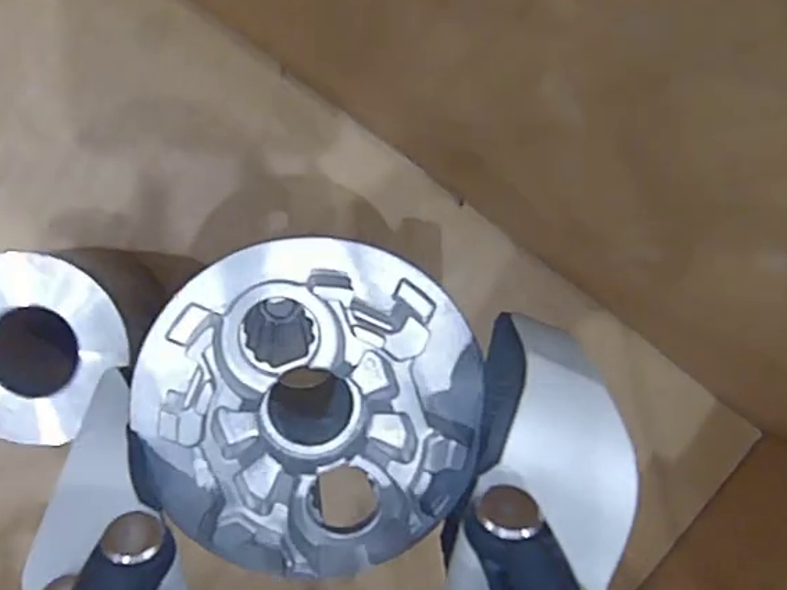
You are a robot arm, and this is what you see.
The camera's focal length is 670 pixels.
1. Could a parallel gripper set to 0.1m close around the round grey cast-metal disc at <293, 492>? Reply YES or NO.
YES
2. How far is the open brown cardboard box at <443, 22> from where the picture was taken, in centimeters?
about 8.7cm
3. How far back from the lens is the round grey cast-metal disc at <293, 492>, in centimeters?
about 10.5cm
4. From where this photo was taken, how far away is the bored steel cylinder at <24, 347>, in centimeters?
about 13.6cm
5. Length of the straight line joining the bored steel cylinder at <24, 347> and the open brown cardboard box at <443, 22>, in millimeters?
about 101mm
